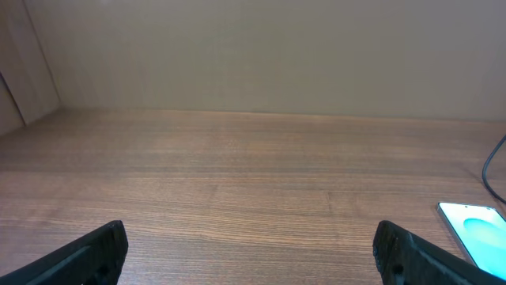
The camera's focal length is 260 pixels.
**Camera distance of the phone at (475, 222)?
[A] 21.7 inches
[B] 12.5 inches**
[B] 12.5 inches

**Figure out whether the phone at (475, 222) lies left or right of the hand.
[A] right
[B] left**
[A] right

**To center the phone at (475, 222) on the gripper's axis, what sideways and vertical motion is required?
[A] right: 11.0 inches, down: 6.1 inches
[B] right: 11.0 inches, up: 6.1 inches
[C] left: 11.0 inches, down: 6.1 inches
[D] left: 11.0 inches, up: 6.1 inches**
[A] right: 11.0 inches, down: 6.1 inches

